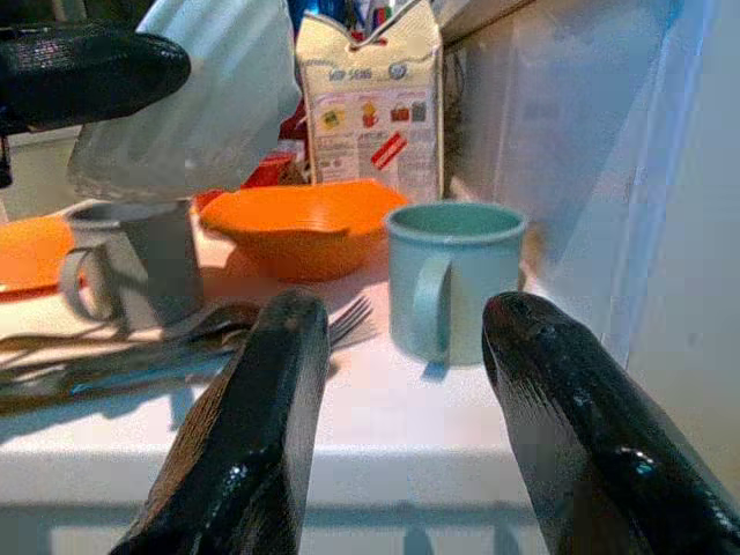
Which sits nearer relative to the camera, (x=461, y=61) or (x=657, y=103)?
(x=657, y=103)

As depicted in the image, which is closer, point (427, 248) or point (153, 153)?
point (153, 153)

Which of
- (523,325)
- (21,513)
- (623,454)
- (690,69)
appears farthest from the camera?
(21,513)

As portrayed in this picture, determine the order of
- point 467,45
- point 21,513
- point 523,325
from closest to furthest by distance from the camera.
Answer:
point 523,325
point 21,513
point 467,45

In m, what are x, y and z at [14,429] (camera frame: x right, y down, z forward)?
(-0.178, 0.079, 0.234)

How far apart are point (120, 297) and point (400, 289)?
0.190 m

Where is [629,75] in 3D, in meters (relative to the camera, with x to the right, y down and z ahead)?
(0.101, -0.076, 0.180)

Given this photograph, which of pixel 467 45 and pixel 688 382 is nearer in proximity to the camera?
pixel 688 382

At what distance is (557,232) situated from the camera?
0.270m

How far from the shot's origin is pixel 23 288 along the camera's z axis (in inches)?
15.11

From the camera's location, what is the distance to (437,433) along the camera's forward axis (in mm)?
222

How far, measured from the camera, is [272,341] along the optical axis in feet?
0.244

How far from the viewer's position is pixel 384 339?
30.2cm

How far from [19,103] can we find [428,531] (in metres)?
0.255

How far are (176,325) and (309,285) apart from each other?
0.108 meters

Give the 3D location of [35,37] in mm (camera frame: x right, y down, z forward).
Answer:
(-107, -75, 149)

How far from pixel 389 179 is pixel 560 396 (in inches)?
17.89

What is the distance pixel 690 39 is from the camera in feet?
0.491

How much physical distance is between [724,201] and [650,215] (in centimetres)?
2.3

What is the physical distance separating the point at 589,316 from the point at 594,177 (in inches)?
2.67

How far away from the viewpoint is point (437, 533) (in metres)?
0.242

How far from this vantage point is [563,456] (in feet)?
0.218

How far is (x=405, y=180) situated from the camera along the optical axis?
506mm
